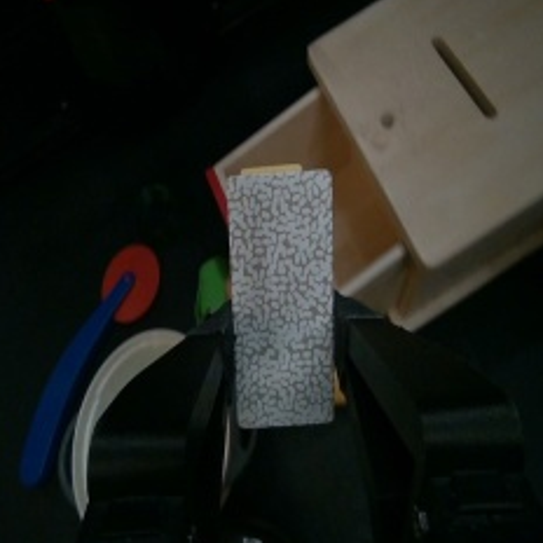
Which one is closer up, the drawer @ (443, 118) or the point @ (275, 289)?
The point @ (275, 289).
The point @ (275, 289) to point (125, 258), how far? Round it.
About 28 centimetres.
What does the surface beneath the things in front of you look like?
It is a very dark, nearly black surface.
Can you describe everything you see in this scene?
A grey-and-white speckled rectangular block is in the middle, between my dark gripper fingers. Behind it is a pale wooden box with its drawer pulled out, and to the left are a tool with a blue handle and a round red end, a pale round-rimmed container and a small green object. The scene is dimly lit, with a dark background.
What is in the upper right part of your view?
It is a light-coloured wooden box with a slot in its top and an open drawer.
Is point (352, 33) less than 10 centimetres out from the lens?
No.
